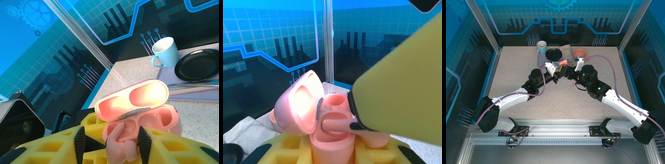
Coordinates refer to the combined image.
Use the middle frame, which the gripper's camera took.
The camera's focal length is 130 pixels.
Operator: Does the spot at pixel (262, 11) fall at a range of less than 900 millimeters from the camera?
Robot: Yep
Operator: Let me know the depth of the salmon-pink charging case at (332, 145).
Robot: Roughly 55 millimeters
Operator: Distance from camera: which is greater, the spot at pixel (268, 54) or the spot at pixel (401, 61)?
Robot: The spot at pixel (268, 54)
Operator: Depth estimate for the spot at pixel (329, 25), please.
Robot: Roughly 727 millimeters
Operator: Give me the direct distance from the spot at pixel (329, 25) to the salmon-pink charging case at (332, 145).
Robot: Roughly 751 millimeters
Operator: If you measured from the camera, would the spot at pixel (378, 53) or the spot at pixel (301, 134) be closer?
Robot: The spot at pixel (301, 134)
